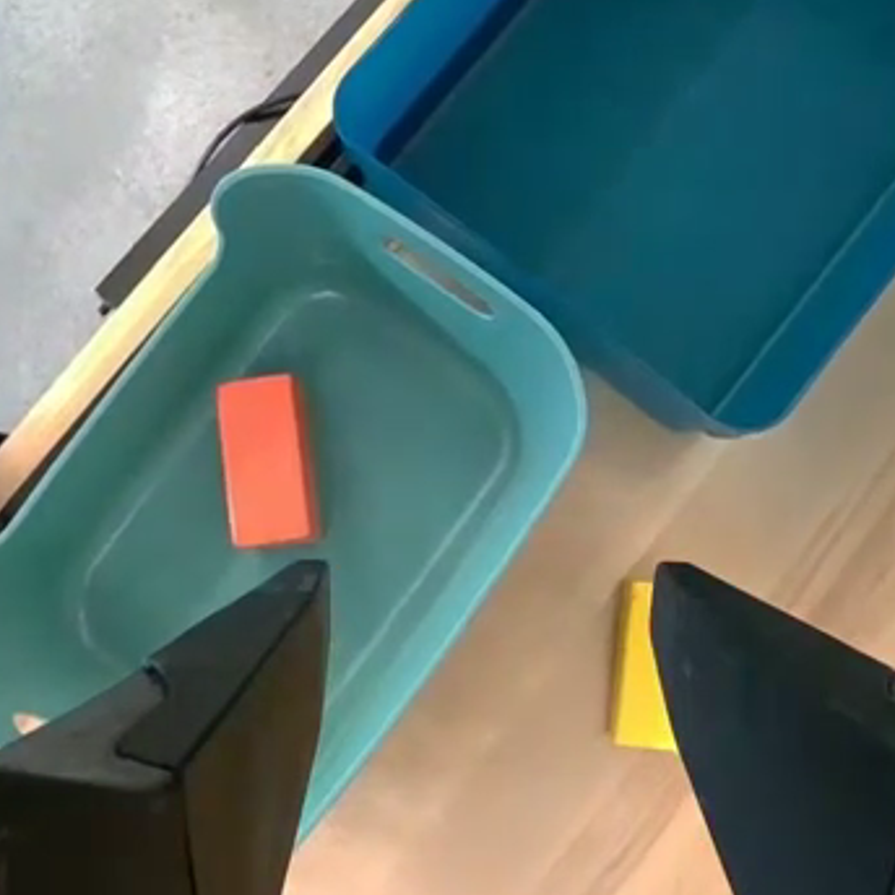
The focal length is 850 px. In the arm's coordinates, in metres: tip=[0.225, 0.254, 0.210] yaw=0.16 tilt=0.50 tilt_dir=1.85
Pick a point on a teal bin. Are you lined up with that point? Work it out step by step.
Teal bin: pixel (370, 427)
Going straight down, the gripper lands at: (496, 592)
Error right in the image ≈ -0.048 m
Error up in the image ≈ 0.064 m
Image right, in the arm's axes = (cos(yaw), sin(yaw)) = (cos(0.16), sin(0.16)) = (0.987, 0.159)
Image up, in the arm's axes = (-sin(yaw), cos(yaw)) = (-0.159, 0.987)
Move = error right × image right + error up × image up = -0.048 × (0.987, 0.159) + 0.064 × (-0.159, 0.987) = (-0.058, 0.056) m
Target = tip + move = (0.225, 0.254) + (-0.058, 0.056) = (0.167, 0.310) m
Length of the move = √((-0.058)² + 0.056²) = 0.081 m
Lined up (within 0.02 m)? 0.081 ≥ 0.02, so no
